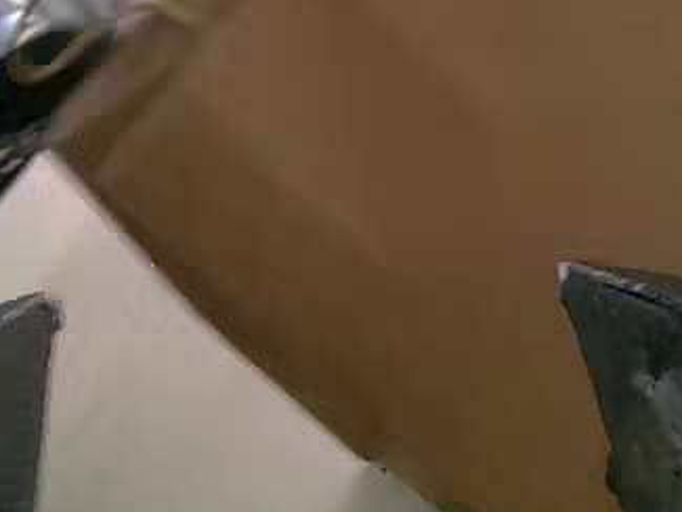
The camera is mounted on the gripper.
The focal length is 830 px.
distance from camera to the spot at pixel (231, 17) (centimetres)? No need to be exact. About 16 cm
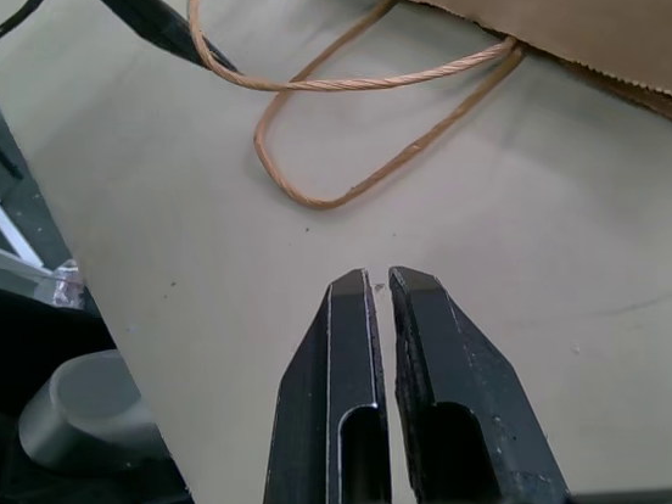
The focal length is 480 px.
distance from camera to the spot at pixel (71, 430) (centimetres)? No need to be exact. About 33 cm
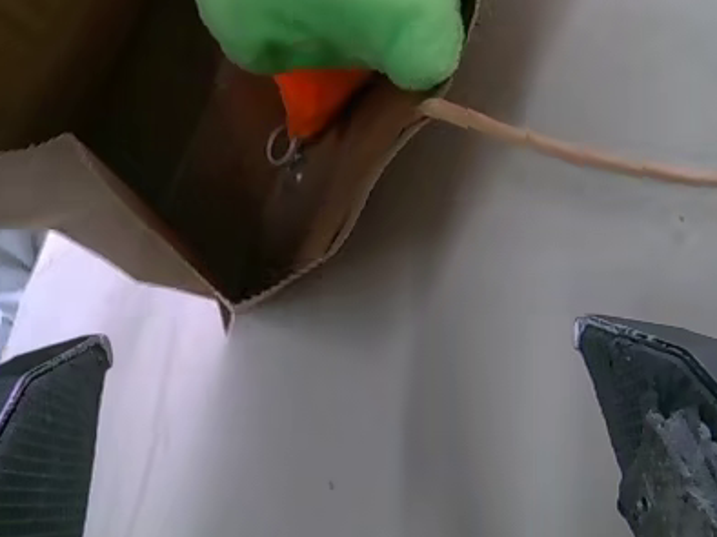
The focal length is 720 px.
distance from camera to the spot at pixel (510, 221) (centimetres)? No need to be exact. About 17 cm
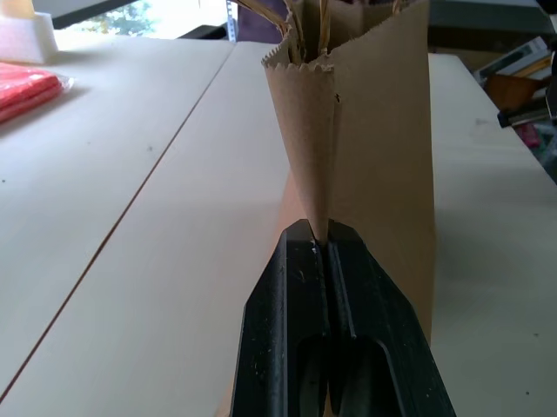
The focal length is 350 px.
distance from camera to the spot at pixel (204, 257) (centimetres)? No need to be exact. About 26 cm
